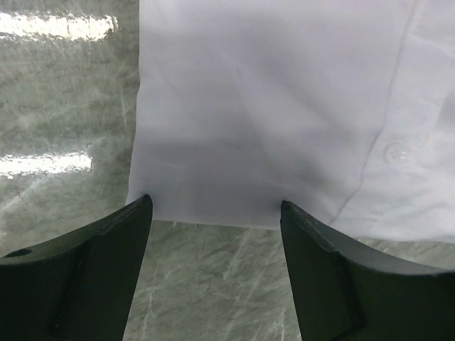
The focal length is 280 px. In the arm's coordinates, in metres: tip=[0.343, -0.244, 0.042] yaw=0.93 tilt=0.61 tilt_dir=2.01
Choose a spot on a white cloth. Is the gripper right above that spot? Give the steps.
White cloth: at (311, 103)
Going straight down, the gripper lands at: (211, 199)
Offset right in the image ≈ 0.045 m
Offset up in the image ≈ 0.053 m
Image right, in the arm's axes = (cos(yaw), sin(yaw)) = (cos(0.93), sin(0.93)) = (0.598, 0.802)
Image up, in the arm's axes = (-sin(yaw), cos(yaw)) = (-0.802, 0.598)
Move = offset right × image right + offset up × image up = 0.045 × (0.598, 0.802) + 0.053 × (-0.802, 0.598) = (-0.016, 0.068) m
Goal = tip + move = (0.343, -0.244) + (-0.016, 0.068) = (0.327, -0.176) m
Length of the move = √((-0.016)² + 0.068²) = 0.070 m
Lined up (within 0.02 m)? 0.070 ≥ 0.02, so no
